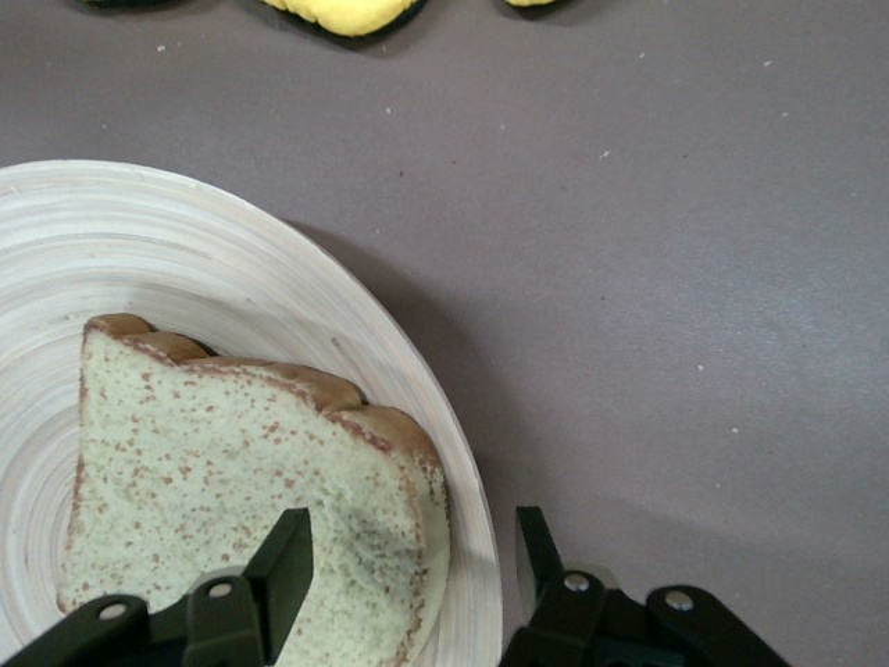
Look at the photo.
In the gripper's camera frame, the direction toward the plate seen at (100, 236) is up.
In the gripper's forward direction, the gap from the tips to the plate seen at (100, 236) measures 21 millimetres.
Laterally, the bread seen at (202, 443) lies away from the gripper tips by 68 millimetres left.
The lateral shift required before the jaws line up with the plate seen at (100, 236) is 102 millimetres left.
